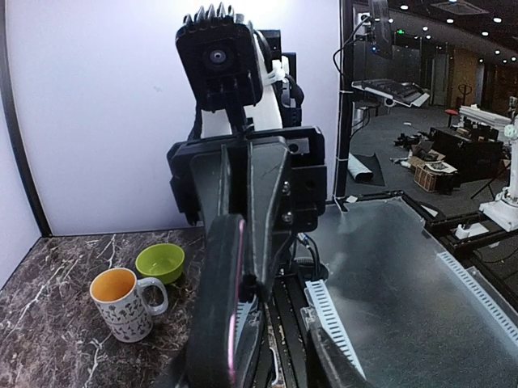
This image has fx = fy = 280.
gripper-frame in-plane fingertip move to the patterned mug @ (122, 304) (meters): 0.210 left and 0.229 down
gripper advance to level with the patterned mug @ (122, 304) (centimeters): 21.9
